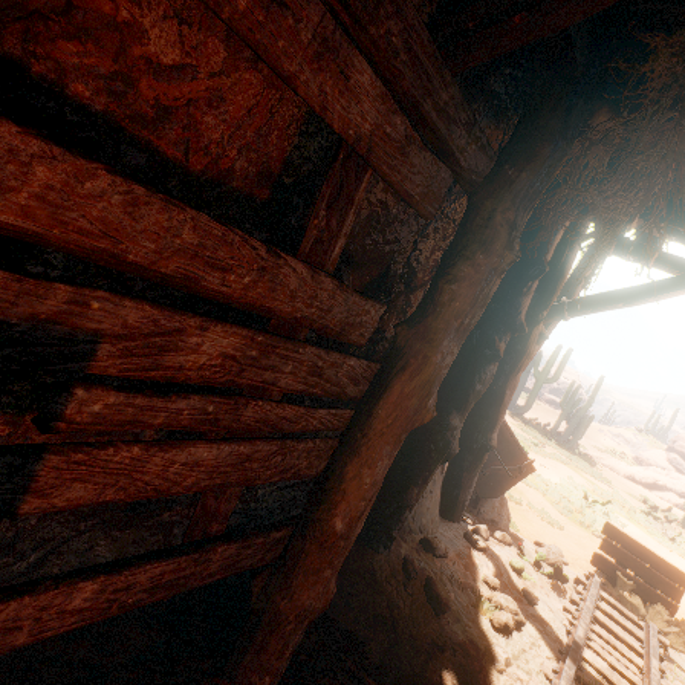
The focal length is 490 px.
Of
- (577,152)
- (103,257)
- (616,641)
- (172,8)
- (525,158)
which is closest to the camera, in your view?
(103,257)

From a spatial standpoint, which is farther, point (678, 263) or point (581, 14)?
point (678, 263)

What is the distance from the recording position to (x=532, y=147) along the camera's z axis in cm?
244

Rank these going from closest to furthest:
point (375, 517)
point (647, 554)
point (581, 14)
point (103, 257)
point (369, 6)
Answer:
point (103, 257) < point (369, 6) < point (581, 14) < point (375, 517) < point (647, 554)

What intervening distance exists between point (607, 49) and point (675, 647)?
721cm

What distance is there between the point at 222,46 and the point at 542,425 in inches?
1156

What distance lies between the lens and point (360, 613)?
13.3 feet

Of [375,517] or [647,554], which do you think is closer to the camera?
[375,517]

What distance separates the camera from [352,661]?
3.57 metres

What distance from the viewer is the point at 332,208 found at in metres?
1.92

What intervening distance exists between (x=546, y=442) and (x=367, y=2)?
888 inches

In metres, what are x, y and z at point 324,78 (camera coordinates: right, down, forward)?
(-0.05, -0.84, 1.47)

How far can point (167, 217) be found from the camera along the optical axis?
4.35 feet

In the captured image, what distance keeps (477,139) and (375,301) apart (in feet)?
3.11

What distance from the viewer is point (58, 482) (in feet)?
5.07

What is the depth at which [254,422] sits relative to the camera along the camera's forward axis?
2.14 meters

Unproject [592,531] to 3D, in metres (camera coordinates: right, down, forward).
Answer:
(5.85, 4.34, 11.80)

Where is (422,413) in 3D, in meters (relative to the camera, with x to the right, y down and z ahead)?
(0.44, 0.37, 2.71)

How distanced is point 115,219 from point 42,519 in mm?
2124

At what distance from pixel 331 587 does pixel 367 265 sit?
6.05 ft

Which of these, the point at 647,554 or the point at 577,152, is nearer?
the point at 577,152

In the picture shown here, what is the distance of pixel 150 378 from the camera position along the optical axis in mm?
1607

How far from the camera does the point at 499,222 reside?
247cm
